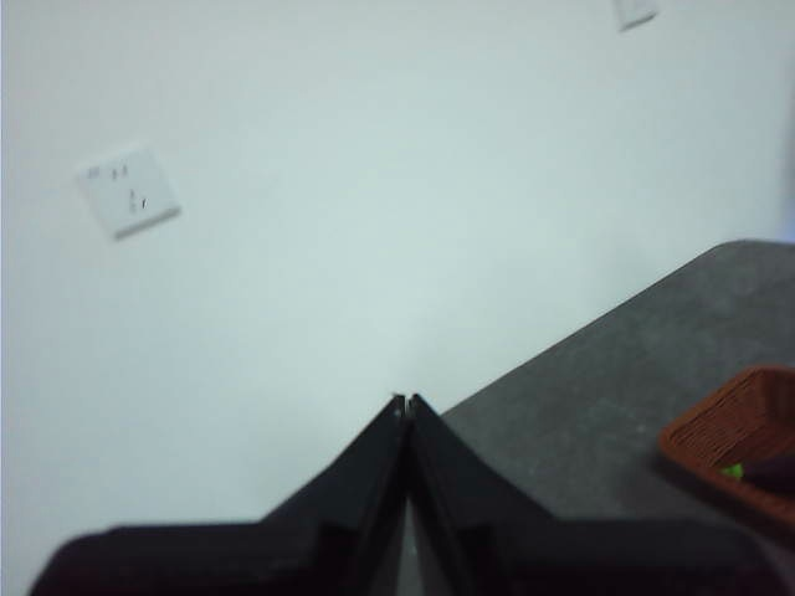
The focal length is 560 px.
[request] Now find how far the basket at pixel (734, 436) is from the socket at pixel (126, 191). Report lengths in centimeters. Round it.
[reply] About 79 centimeters, straight-line.
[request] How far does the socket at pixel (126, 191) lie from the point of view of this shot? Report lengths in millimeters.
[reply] It's roughly 702 millimeters from the lens.
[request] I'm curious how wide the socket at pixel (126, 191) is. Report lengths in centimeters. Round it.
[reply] I'd put it at 10 centimeters.
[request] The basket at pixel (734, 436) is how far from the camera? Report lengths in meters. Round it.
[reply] It's roughly 0.66 meters from the lens.
